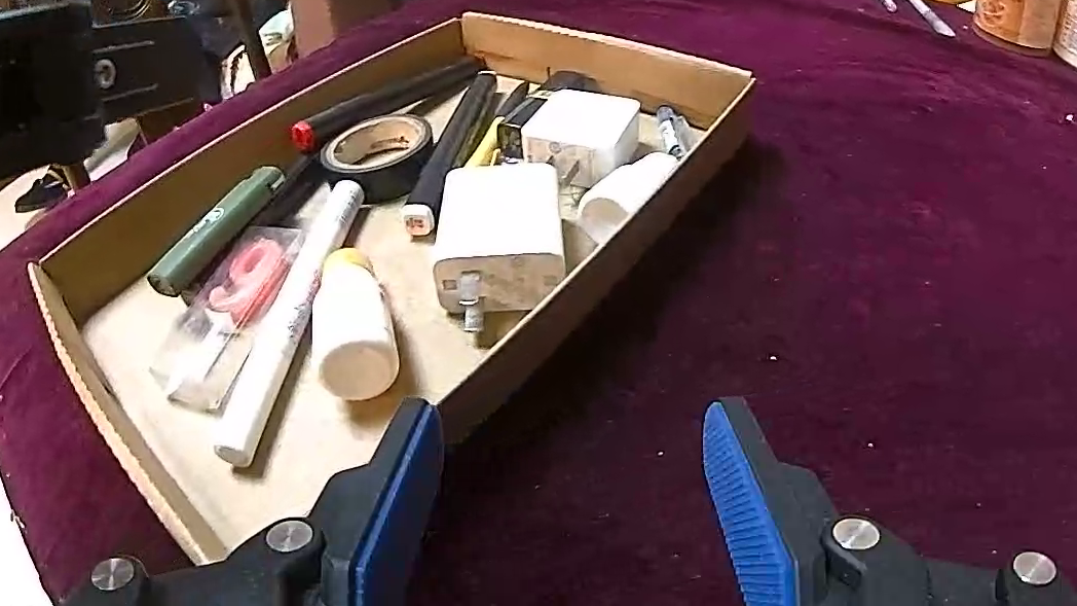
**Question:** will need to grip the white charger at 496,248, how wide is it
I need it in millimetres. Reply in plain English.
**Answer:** To fit around the white charger at 496,248, the fingers should spread 44 mm.

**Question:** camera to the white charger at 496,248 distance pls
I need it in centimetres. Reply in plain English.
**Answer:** In camera coordinates, the white charger at 496,248 has a depth of 22 cm.

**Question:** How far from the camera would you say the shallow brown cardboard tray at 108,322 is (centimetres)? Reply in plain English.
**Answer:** Seen from the camera, the shallow brown cardboard tray at 108,322 lies at a depth of 23 cm.

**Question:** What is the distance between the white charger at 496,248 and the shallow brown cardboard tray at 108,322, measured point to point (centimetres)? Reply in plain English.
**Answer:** In the real scene, the white charger at 496,248 and the shallow brown cardboard tray at 108,322 are separated by 19 cm, point to point.

